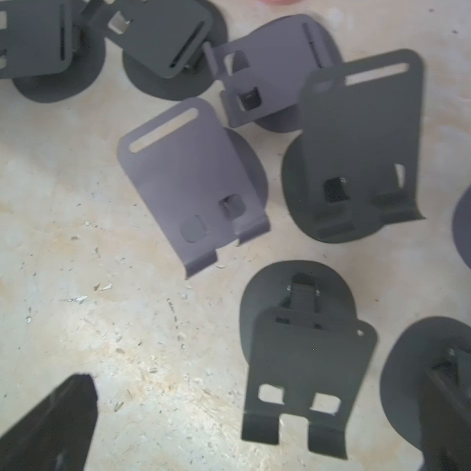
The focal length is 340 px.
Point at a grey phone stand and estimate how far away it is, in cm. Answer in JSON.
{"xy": [309, 344], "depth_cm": 15.9}
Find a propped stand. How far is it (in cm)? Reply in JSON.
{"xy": [349, 169], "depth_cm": 17.7}
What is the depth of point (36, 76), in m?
0.274
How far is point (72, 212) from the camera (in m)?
0.260
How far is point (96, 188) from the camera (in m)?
0.261
